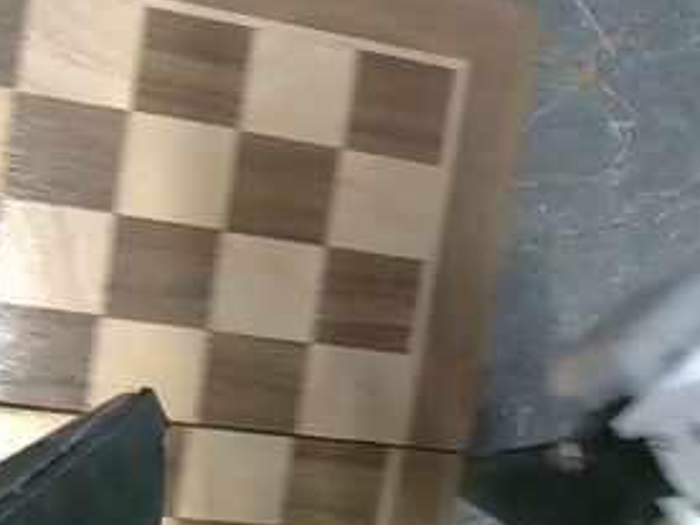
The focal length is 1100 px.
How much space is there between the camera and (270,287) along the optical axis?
0.360 meters

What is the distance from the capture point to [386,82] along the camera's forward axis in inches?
14.11

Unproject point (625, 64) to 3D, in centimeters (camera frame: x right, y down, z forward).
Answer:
(9.5, -6.8, 37.0)

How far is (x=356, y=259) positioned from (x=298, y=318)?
0.088 ft

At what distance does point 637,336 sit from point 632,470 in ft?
0.082

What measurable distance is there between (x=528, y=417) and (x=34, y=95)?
190 millimetres

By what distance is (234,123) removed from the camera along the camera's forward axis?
353mm

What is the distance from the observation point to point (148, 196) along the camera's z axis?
351 mm

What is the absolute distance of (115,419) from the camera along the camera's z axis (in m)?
0.135

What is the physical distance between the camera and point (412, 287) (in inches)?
14.45

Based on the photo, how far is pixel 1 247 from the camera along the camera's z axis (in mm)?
346

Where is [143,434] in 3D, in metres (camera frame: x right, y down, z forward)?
(-0.025, 0.022, 0.142)

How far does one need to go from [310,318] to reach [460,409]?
0.199 ft

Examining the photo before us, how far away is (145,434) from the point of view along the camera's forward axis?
0.142 metres

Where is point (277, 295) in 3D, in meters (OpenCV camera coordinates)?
(-0.022, 0.011, 0.361)

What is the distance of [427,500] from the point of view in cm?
37.6

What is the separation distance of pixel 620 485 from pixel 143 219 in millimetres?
197
